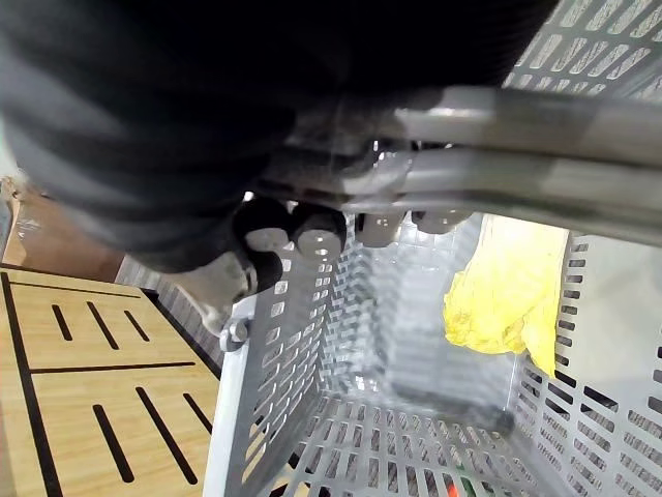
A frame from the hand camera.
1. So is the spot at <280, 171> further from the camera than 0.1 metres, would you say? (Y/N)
N.
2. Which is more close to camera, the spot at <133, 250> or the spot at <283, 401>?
spot at <133, 250>
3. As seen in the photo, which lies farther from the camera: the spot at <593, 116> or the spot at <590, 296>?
spot at <590, 296>
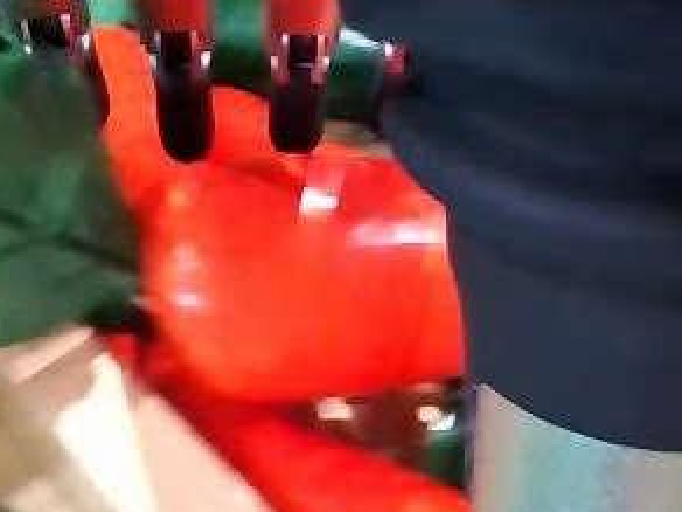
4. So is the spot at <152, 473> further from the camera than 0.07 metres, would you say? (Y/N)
Y.
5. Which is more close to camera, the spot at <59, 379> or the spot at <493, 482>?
spot at <493, 482>
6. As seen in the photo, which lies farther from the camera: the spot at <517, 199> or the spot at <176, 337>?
spot at <176, 337>
